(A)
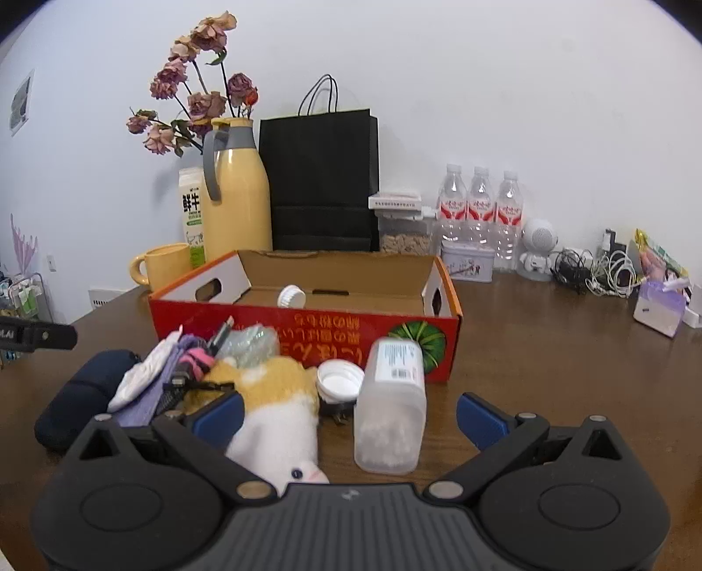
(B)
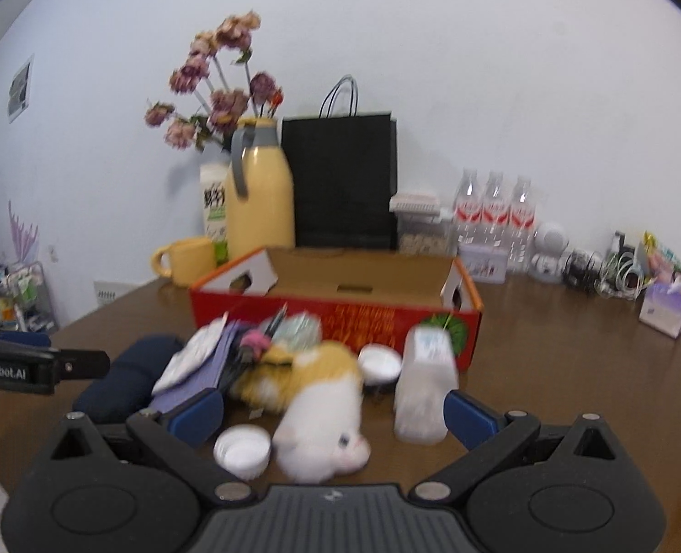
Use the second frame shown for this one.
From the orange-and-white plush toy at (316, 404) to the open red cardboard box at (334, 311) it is 13.3 cm.
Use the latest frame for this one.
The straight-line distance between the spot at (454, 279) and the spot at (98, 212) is 128.1 cm.
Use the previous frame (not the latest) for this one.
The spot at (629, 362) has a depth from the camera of 31.1 cm.
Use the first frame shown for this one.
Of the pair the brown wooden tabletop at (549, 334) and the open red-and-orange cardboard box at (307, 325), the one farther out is the brown wooden tabletop.
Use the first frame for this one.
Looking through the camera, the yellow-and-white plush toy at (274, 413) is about 19.0 cm away.
